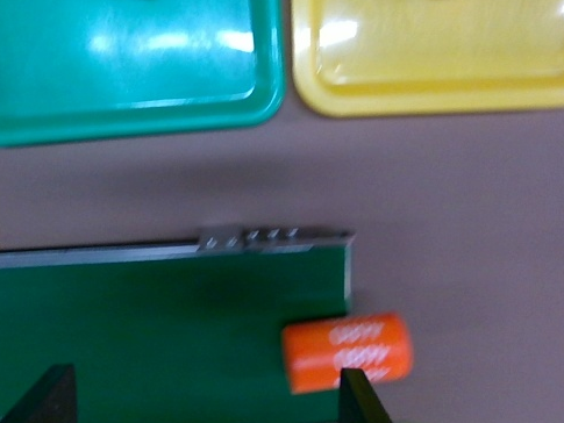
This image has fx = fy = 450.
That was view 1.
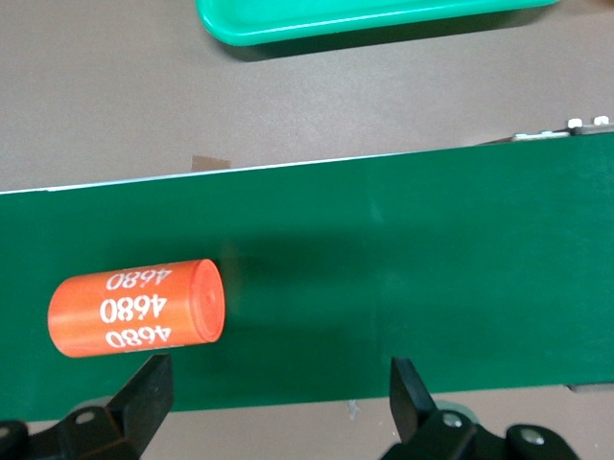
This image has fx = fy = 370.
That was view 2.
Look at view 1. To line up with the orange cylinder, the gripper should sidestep right.
